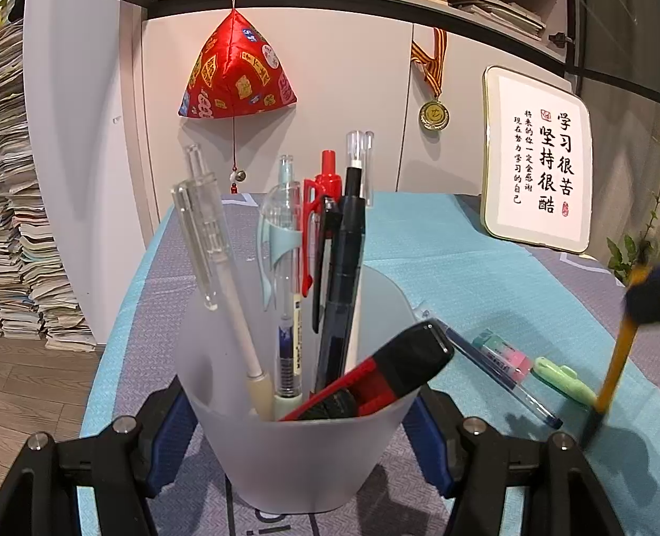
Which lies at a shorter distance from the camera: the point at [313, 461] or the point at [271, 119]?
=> point at [313, 461]
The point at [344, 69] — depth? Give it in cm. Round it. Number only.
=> 53
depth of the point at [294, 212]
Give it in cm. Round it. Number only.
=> 11
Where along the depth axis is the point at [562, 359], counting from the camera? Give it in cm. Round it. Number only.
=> 21
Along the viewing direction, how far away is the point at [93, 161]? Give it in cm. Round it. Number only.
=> 46
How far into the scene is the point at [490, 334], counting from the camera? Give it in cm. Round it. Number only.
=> 22
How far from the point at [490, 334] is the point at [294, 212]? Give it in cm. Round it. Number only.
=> 18
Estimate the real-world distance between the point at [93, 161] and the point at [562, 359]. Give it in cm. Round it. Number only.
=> 73
